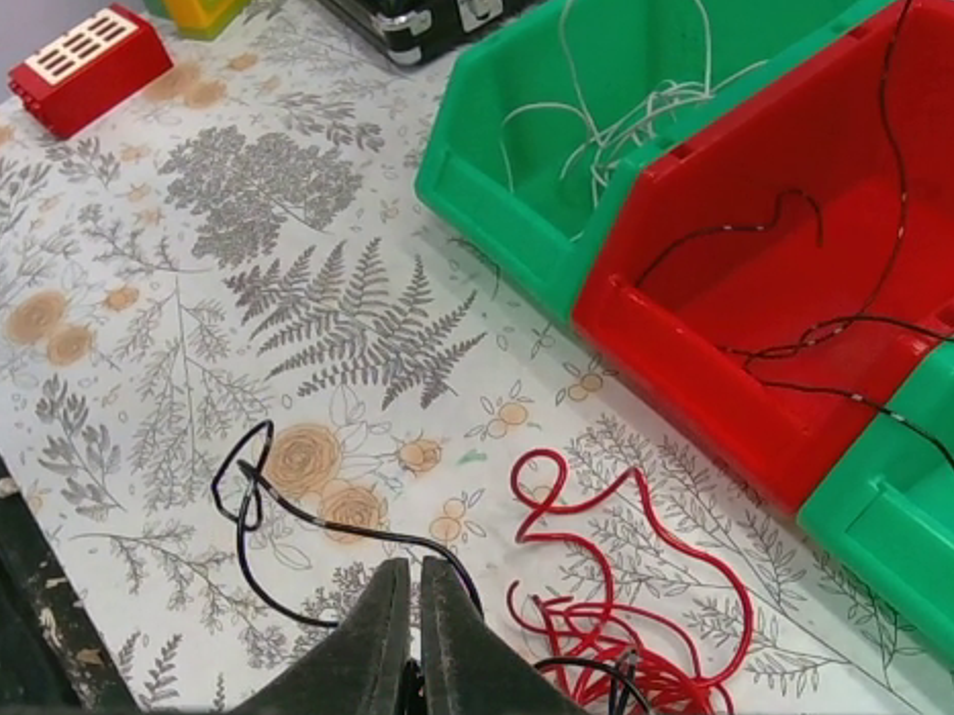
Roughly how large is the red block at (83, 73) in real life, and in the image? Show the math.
Physical size ≈ 10.3 cm
Opposite edges: (29, 111), (152, 27)
Apparent size = √((152 - 29)² + (111 - 27)²) = 149 px
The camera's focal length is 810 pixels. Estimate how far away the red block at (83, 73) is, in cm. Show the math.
Depth = focal length × physical size / apparent size = 810 × 10.3 / 149 = 56.0 cm
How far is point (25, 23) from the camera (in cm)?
64.2
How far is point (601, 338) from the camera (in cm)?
31.6
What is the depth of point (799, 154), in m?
0.33
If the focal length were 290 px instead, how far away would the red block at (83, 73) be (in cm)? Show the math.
Depth = focal length × physical size / apparent size = 290 × 10.3 / 149 = 20.0 cm
